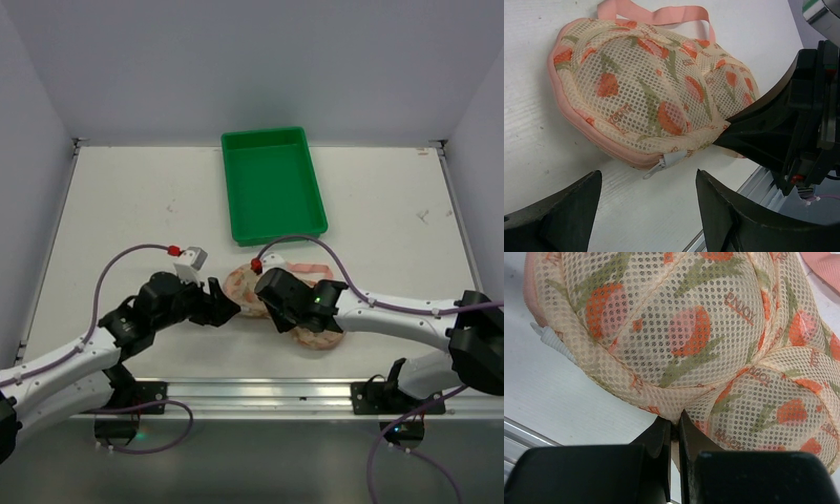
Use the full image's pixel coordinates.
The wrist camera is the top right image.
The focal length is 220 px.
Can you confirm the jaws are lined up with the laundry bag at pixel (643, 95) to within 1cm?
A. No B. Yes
A. No
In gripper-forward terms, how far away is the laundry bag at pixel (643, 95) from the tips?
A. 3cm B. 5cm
B. 5cm
